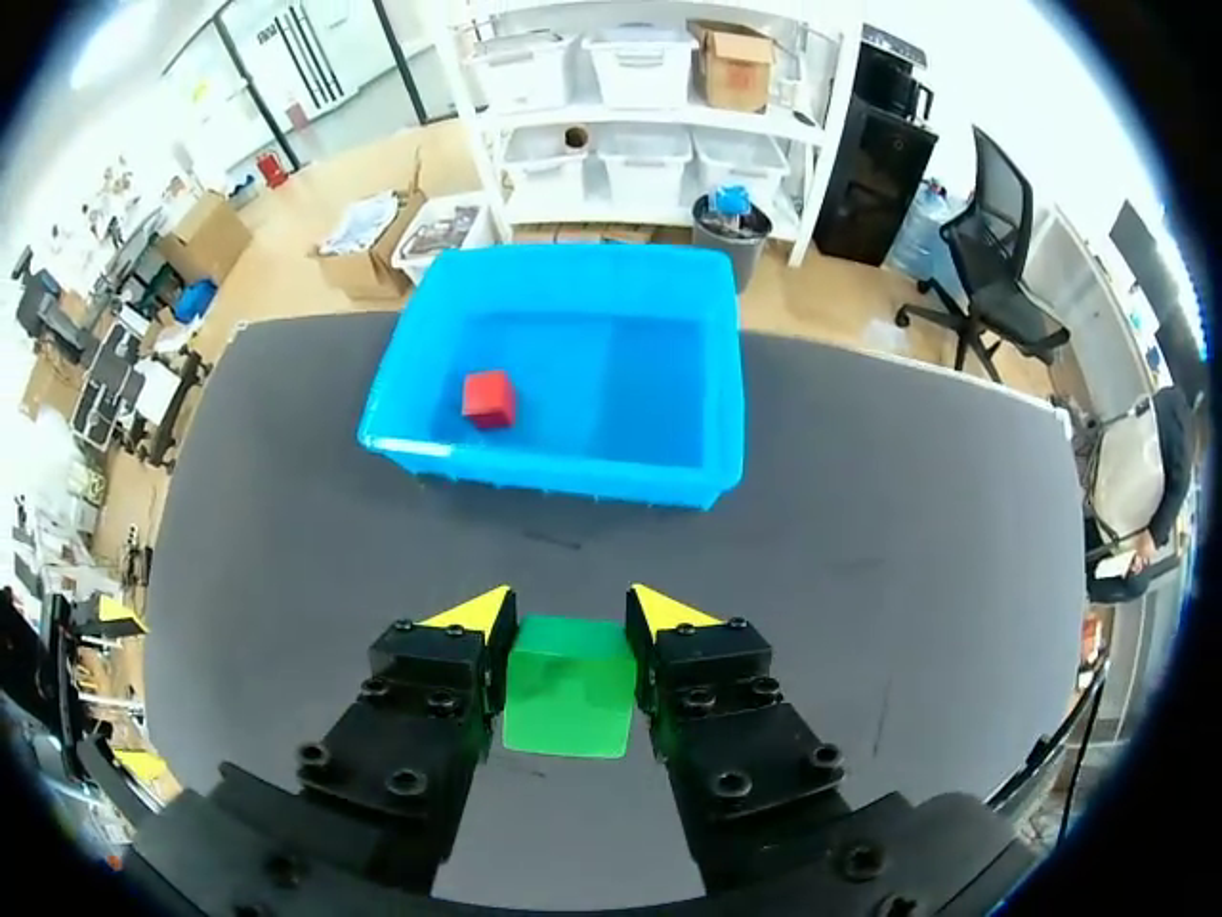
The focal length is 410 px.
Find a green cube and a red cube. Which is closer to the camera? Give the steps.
Green cube: pixel (569, 686), depth ≈ 8.7 cm
Red cube: pixel (489, 409), depth ≈ 26.3 cm
Compare the depths: 8.7 < 26.3
Answer: green cube
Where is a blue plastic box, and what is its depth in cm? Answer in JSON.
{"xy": [613, 339], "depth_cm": 30.7}
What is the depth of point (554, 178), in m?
1.131
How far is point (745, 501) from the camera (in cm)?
25.0
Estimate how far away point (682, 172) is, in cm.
104.2
